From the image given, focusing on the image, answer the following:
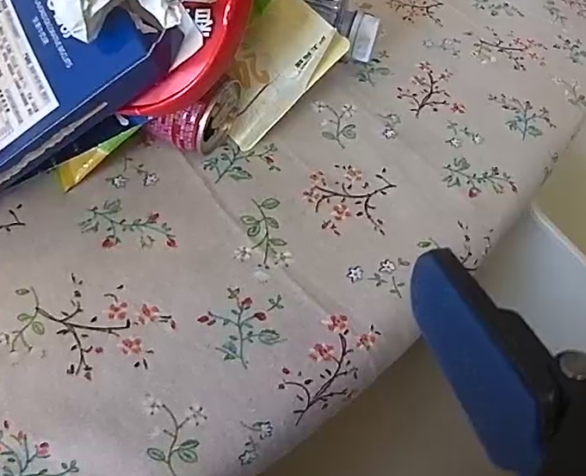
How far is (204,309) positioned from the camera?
26.1cm

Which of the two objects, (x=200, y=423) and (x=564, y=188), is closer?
(x=200, y=423)

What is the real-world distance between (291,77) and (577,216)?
15.48 inches

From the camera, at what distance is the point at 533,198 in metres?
0.343

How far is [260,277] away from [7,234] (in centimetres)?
13.9

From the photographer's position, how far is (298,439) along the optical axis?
0.247 m

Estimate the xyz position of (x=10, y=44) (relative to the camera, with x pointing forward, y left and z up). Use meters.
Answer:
(0.221, 0.139, 0.092)

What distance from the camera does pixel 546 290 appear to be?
421mm

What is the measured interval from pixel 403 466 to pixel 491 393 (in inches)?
20.01

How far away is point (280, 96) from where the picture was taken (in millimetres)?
310

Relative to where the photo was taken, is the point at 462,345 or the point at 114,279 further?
the point at 114,279

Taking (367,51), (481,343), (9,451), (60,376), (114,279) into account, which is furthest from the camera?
(367,51)

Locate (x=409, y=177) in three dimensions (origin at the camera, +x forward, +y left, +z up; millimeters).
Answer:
(320, -72, 34)

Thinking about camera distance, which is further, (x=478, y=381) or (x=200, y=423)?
(x=200, y=423)

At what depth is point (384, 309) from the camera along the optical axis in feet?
0.902

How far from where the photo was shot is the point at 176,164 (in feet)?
0.992

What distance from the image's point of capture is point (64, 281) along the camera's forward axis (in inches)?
9.97

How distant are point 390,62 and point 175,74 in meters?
0.193

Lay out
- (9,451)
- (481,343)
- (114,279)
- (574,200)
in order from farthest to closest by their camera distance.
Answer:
(574,200) > (114,279) > (9,451) > (481,343)

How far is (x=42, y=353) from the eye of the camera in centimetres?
23.3

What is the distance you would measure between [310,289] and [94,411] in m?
0.122

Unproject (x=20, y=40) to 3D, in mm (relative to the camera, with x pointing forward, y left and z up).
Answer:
(220, 133, 94)
